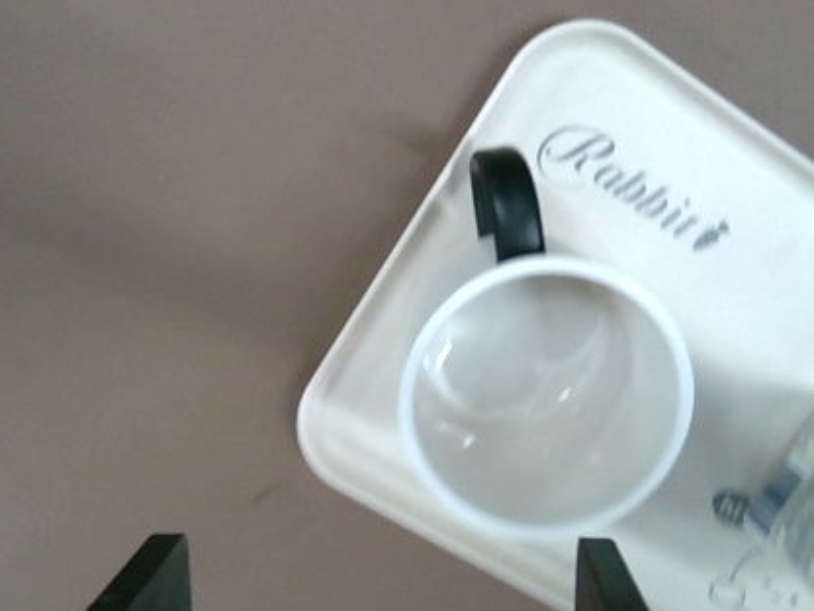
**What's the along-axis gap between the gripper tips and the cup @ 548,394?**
165 millimetres

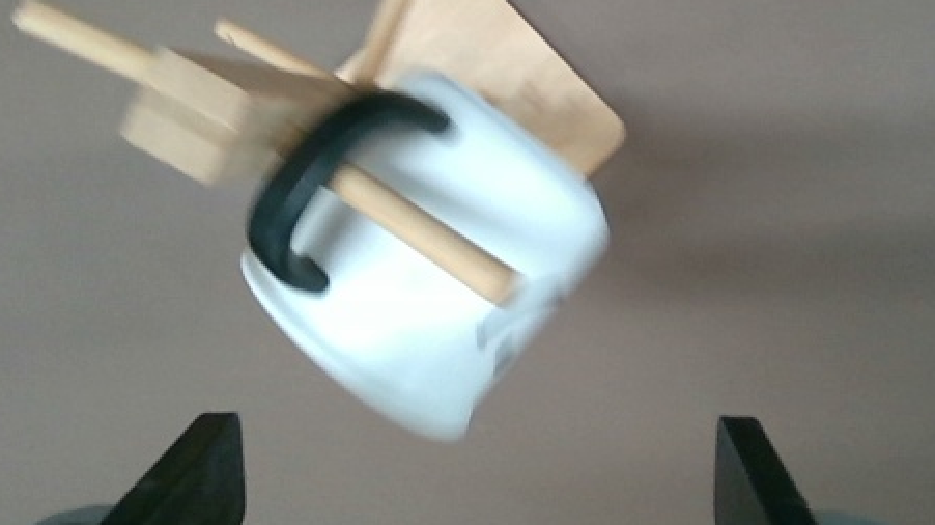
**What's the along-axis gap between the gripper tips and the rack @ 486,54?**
365 millimetres

